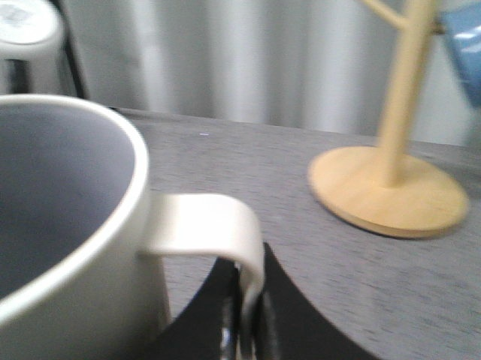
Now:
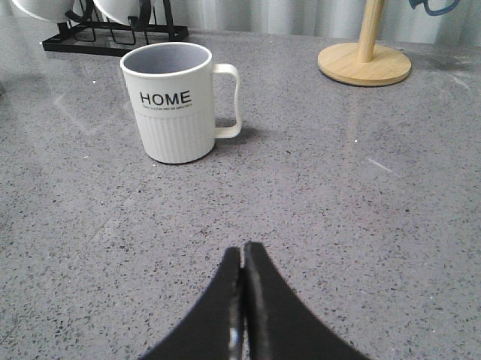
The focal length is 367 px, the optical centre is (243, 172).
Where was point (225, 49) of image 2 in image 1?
[170, 146]
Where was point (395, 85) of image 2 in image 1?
[451, 238]
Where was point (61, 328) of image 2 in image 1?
out of view
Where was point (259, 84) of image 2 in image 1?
hidden
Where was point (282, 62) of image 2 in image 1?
[255, 176]
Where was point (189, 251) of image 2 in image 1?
out of view
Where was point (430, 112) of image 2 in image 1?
out of view
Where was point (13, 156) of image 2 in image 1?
out of view
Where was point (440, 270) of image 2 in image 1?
out of view
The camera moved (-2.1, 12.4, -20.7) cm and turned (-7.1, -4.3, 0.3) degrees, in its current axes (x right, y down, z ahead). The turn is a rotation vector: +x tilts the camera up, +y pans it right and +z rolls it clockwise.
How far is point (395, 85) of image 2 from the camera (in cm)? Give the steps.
In image 1: (451, 238)
Lens distortion: small
Without the rotation = (451, 238) rotated by (7.1, 4.3, -0.3) degrees = (486, 193)
Shift in y = 193 - 85 = 108 px
Pixels from centre = 193 - 172 = 21 px
Depth = (focal length * move down - pixels from centre * move ahead) / shift = (367 * 12.4 - 21 * (-20.7)) / 108 = (4550.8 - (-434.7)) / 108 = 4985.5 / 108 = 46.2 cm
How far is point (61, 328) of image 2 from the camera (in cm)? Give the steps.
In image 1: out of view, so can't triangulate
Depth by eye ~ 22.7 cm
